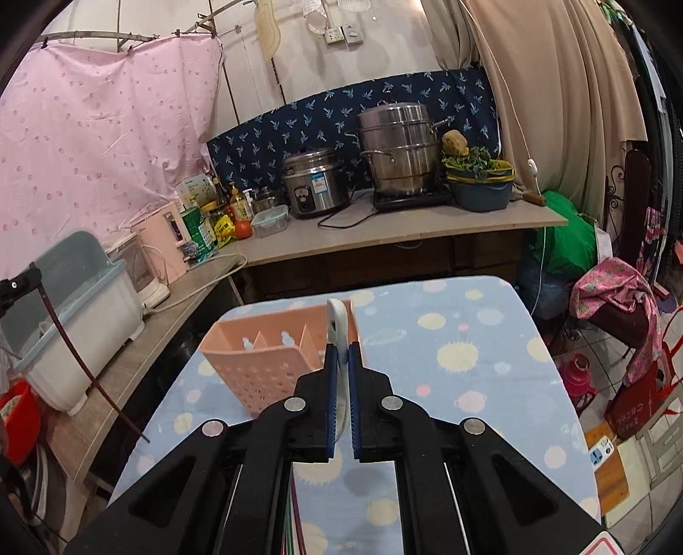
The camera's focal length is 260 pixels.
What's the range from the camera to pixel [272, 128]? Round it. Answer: 108 centimeters.
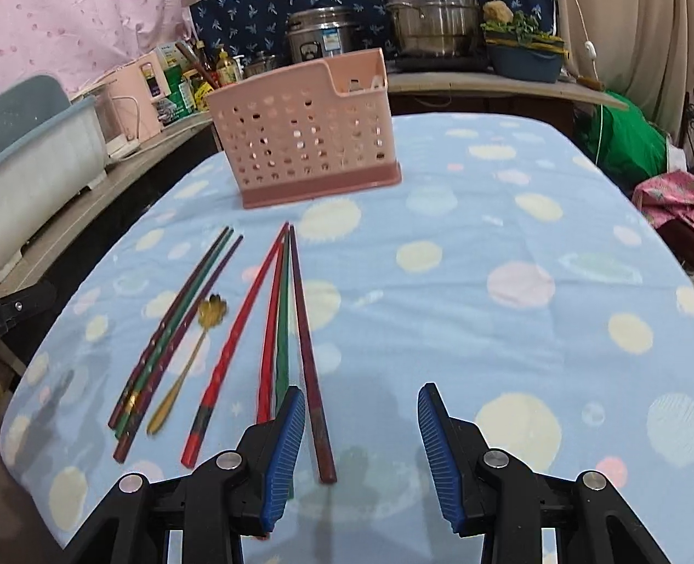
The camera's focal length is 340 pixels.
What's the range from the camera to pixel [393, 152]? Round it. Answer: 33 centimeters.
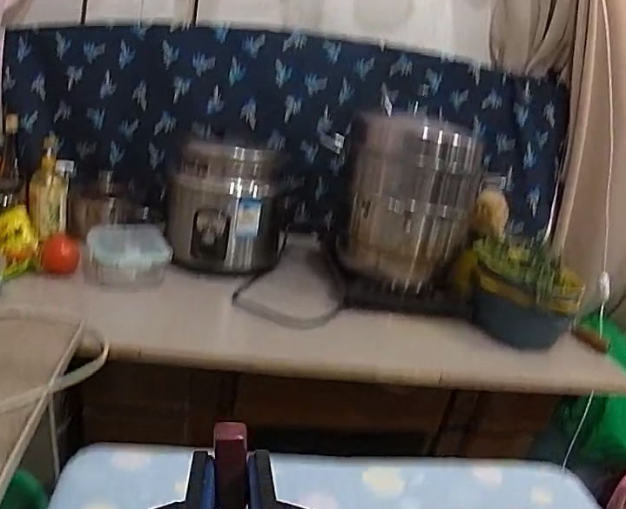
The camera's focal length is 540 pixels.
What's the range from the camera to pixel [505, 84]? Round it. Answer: 130 centimeters.
